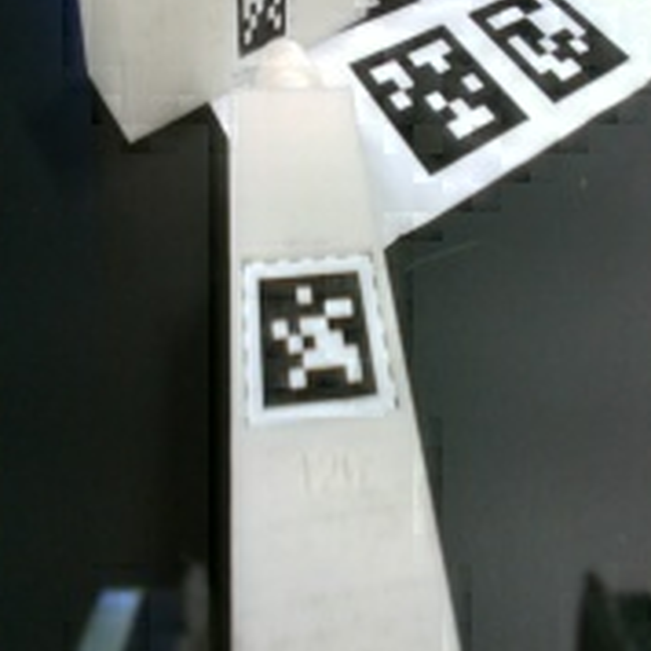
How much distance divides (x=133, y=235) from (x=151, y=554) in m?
0.06

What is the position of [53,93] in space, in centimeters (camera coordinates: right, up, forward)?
(-8.8, 4.2, 19.3)

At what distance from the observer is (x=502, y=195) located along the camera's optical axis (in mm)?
182

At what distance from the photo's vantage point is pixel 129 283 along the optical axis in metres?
0.15

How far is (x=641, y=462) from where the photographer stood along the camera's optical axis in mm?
135

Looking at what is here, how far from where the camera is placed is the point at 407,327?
0.15 m

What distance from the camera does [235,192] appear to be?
0.394ft

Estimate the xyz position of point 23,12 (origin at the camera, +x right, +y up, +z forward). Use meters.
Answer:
(-0.109, 0.064, 0.217)

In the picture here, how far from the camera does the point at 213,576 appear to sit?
0.380 feet

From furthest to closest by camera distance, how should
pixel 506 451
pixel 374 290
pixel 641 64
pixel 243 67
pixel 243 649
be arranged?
1. pixel 641 64
2. pixel 243 67
3. pixel 506 451
4. pixel 374 290
5. pixel 243 649

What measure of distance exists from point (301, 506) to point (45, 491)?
6.6cm

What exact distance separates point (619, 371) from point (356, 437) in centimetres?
9.3

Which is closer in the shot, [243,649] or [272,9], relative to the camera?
[243,649]

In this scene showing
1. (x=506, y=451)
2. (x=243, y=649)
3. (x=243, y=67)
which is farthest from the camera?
(x=243, y=67)

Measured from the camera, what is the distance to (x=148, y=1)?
0.17m

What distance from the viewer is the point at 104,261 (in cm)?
15.7

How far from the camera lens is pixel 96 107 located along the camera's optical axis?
0.624ft

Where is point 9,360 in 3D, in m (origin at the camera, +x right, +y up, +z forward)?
(-0.073, -0.005, 0.139)

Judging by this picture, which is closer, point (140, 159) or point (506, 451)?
point (506, 451)

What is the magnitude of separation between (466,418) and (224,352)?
6.0cm

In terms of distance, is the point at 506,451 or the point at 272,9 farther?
the point at 272,9

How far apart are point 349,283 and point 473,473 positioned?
0.04 metres

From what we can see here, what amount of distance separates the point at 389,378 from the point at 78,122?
0.431 feet
